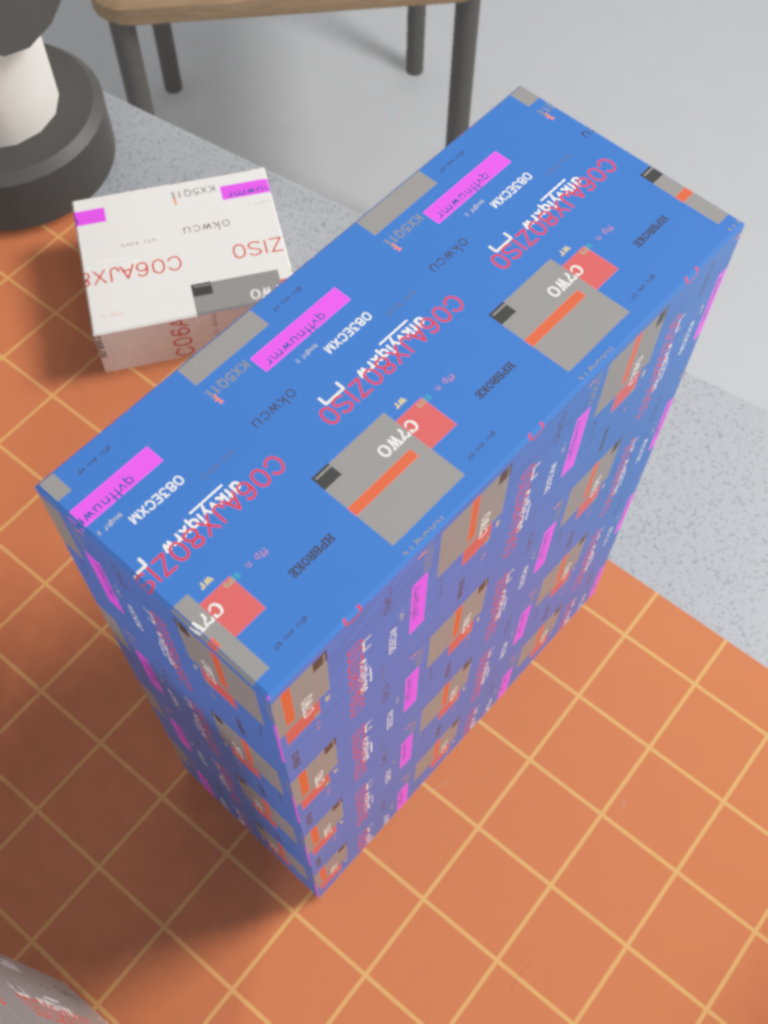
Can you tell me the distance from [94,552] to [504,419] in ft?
0.290

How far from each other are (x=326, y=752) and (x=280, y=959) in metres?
0.151

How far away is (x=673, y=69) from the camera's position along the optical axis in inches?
71.61

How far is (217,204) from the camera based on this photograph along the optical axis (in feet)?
1.659

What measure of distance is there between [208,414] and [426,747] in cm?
17.3

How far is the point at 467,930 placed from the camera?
1.277ft

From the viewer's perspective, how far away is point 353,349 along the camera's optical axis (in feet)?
0.806

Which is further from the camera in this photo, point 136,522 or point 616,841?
point 616,841

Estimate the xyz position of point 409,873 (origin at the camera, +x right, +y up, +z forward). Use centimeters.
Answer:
(0.9, -12.6, 39.8)

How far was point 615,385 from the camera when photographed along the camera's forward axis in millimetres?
264

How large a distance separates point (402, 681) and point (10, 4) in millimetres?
326

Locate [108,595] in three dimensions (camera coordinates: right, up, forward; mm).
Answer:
(-63, -19, 260)

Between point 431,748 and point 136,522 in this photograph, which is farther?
point 431,748

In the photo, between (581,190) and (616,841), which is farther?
(616,841)

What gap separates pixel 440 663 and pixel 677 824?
0.497 ft

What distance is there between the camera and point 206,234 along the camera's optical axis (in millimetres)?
498

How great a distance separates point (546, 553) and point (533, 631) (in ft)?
0.244

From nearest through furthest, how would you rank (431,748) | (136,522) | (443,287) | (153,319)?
(136,522) → (443,287) → (431,748) → (153,319)

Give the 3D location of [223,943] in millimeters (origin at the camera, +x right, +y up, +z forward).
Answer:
(-54, -146, 387)

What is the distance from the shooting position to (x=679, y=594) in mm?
449

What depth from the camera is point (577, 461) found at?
28.3 cm

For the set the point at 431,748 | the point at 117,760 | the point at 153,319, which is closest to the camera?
the point at 431,748

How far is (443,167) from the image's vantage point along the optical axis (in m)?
0.271
